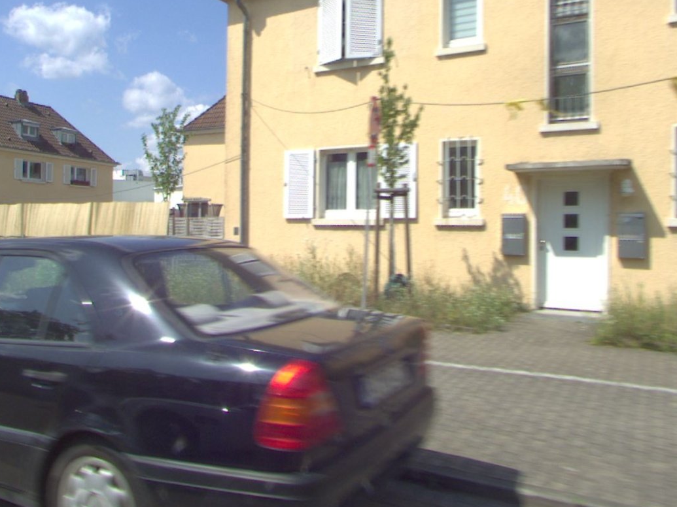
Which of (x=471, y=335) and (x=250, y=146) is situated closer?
(x=471, y=335)

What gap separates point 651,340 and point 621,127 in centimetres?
380

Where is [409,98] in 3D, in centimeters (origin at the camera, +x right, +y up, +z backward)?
(126, 269, -1166)

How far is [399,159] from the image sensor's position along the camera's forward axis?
9939 mm

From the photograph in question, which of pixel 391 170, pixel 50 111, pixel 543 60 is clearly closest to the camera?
pixel 391 170

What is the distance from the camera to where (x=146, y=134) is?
2008 cm

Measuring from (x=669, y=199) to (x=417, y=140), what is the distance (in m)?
3.95

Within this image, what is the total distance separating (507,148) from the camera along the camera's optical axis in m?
10.9

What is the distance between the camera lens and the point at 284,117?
507 inches

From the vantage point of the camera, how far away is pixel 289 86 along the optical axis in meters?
12.8

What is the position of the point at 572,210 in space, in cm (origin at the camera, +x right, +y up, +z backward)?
(371, 69, -1072)

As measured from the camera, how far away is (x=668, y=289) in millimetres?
9970

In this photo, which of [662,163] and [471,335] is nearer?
[471,335]

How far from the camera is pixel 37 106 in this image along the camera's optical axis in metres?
45.5

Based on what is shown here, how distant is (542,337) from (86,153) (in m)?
44.0

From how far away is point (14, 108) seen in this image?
42.8m

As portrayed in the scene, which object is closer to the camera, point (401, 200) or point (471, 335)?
point (471, 335)

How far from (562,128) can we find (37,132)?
40.8 m

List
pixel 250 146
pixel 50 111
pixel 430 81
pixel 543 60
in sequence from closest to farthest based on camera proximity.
1. pixel 543 60
2. pixel 430 81
3. pixel 250 146
4. pixel 50 111

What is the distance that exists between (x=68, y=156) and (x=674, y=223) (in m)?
42.1

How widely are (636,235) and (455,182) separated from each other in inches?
115

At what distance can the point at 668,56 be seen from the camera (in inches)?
388

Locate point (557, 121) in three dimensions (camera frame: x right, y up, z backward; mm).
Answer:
(3511, 2065, -10709)
